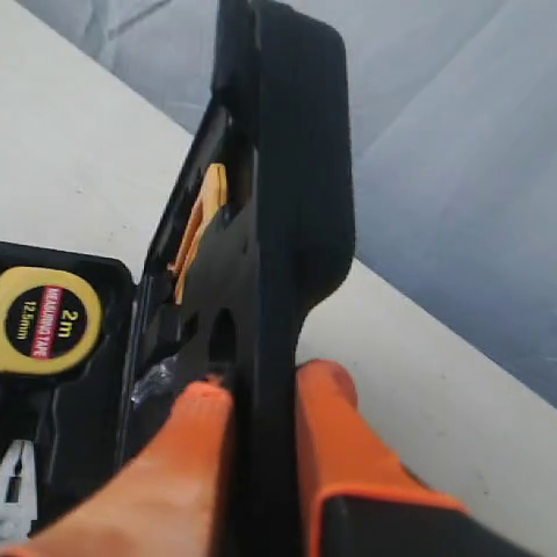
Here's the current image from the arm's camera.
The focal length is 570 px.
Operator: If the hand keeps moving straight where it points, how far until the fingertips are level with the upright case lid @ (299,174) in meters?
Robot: 0.014 metres
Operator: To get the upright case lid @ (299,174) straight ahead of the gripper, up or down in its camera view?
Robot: up
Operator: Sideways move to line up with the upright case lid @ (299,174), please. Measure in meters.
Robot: right 0.007 metres
